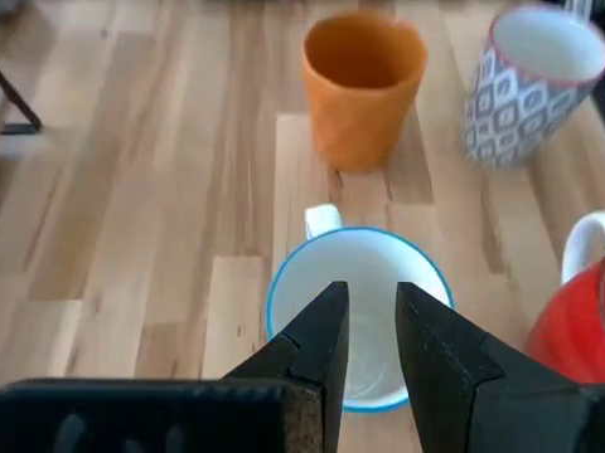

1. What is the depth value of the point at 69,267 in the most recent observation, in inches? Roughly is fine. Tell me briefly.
The depth is 12 inches.
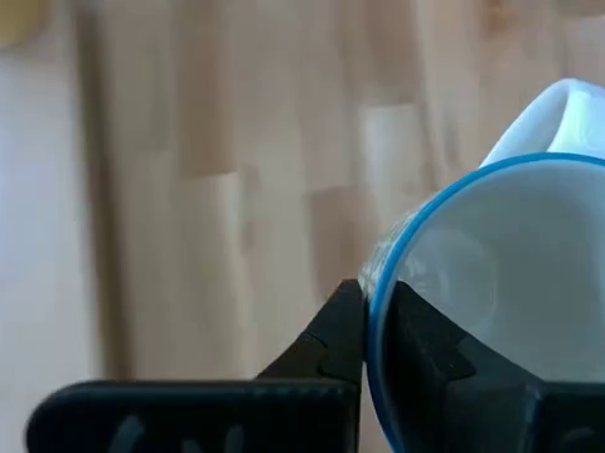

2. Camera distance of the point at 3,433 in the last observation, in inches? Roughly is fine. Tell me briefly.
Approximately 9 inches.
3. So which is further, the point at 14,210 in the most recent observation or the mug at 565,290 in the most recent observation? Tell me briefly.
Farther: the point at 14,210 in the most recent observation
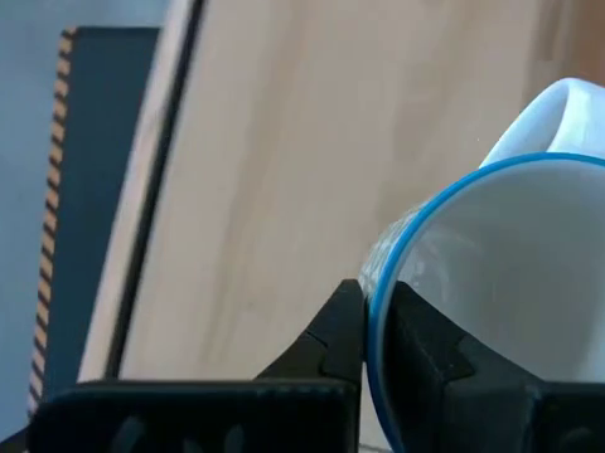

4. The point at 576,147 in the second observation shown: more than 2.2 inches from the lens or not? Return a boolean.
true
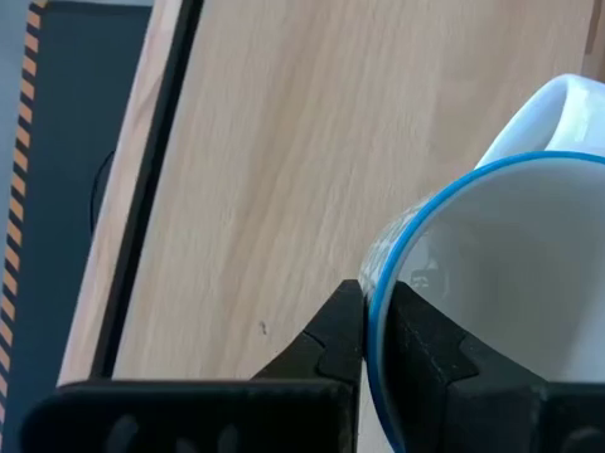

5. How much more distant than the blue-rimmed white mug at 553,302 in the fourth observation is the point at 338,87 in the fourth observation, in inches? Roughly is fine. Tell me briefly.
Depth difference is 3 inches.
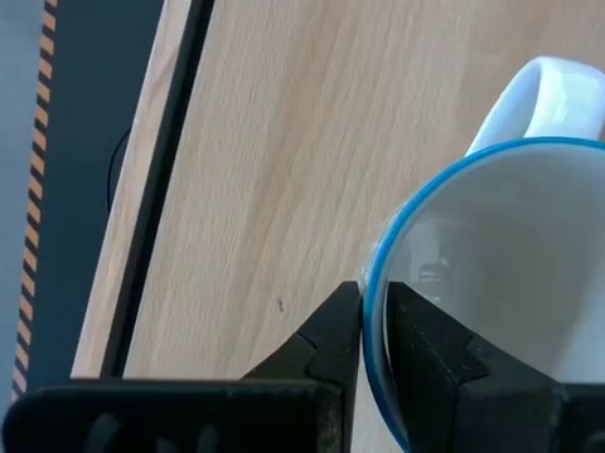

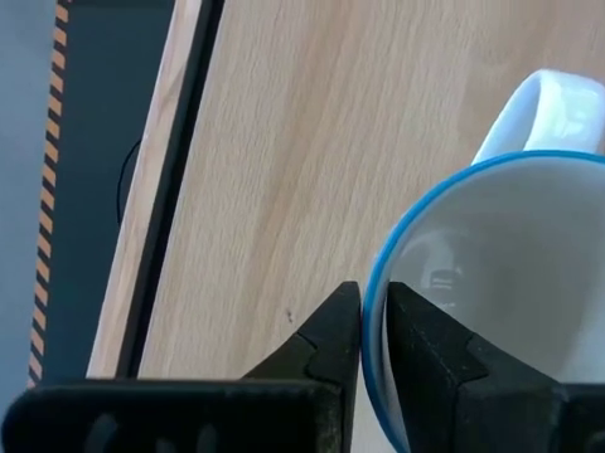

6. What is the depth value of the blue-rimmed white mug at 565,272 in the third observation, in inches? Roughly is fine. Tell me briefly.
It's about 4 inches away.
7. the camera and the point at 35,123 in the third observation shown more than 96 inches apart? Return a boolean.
false
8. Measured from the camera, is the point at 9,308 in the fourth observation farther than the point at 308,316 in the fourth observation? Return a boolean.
true
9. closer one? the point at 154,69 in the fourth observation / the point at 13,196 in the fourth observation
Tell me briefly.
The point at 154,69 in the fourth observation is the nearer one.
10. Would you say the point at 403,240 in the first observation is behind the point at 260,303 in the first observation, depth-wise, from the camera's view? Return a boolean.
false
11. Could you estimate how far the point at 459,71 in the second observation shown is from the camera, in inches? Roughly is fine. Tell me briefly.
I'd estimate 10 inches.
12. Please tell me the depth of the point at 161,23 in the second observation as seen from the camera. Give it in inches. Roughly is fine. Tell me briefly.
Close to 11 inches.
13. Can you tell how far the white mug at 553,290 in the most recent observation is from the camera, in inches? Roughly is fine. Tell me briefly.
I'd estimate 5 inches.
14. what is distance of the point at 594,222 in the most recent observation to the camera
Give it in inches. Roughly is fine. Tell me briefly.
4 inches or so.
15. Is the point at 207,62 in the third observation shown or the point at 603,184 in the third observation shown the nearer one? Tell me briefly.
That's the point at 603,184 in the third observation shown.
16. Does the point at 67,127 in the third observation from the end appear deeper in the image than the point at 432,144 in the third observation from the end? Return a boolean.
true
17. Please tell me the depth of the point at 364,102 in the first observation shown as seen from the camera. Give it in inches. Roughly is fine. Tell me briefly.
Looks like 11 inches.
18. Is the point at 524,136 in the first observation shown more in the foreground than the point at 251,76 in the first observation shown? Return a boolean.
true
